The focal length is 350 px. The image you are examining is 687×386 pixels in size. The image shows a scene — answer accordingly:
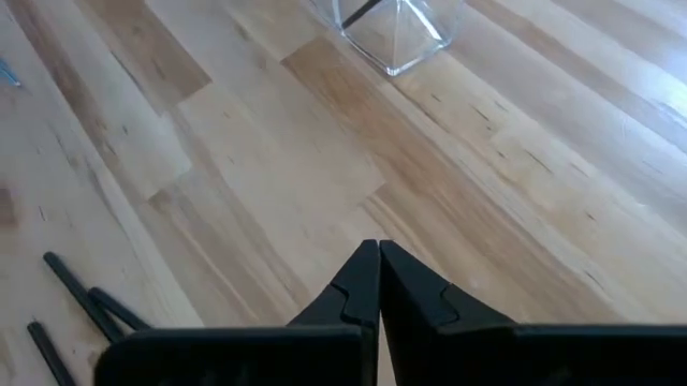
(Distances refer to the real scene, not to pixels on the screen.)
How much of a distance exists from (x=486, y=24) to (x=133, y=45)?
261 millimetres

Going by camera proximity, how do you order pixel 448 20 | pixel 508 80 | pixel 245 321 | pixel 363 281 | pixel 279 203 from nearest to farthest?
pixel 363 281 → pixel 245 321 → pixel 279 203 → pixel 508 80 → pixel 448 20

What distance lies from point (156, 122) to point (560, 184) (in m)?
0.256

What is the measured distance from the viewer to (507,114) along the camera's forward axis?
21.8 cm

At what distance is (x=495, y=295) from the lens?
17.8 cm

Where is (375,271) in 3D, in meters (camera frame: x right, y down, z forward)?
(0.006, 0.018, 0.080)

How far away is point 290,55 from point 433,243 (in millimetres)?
163

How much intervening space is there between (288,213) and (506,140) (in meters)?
0.138

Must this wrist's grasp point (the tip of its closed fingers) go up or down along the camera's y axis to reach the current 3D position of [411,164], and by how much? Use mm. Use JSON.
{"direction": "up", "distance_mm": 36}

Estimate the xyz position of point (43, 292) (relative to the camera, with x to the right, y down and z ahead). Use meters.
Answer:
(-0.171, 0.055, 0.193)

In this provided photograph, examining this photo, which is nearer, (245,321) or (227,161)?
(245,321)

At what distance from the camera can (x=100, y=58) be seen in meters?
0.257

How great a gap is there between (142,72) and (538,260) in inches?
11.24

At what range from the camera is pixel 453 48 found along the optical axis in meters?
0.240

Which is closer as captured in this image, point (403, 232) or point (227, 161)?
point (403, 232)

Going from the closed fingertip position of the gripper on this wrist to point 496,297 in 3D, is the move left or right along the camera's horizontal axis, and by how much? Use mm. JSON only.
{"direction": "right", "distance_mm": 65}

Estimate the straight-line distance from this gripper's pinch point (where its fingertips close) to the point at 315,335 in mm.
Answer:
76

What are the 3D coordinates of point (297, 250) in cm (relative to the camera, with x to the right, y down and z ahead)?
(-2.8, 3.2, 19.3)

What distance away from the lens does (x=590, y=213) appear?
0.191 meters

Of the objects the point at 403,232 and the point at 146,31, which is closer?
the point at 403,232

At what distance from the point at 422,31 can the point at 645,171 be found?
0.164 metres

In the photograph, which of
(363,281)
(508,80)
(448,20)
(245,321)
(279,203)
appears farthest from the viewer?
(448,20)

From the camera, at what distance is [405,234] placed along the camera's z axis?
0.633 ft

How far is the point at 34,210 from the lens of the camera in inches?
8.37

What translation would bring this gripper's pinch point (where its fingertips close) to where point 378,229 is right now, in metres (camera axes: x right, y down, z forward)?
(0.006, 0.002, 0.086)

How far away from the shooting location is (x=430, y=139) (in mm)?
214

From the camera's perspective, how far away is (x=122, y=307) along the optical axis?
0.614 feet
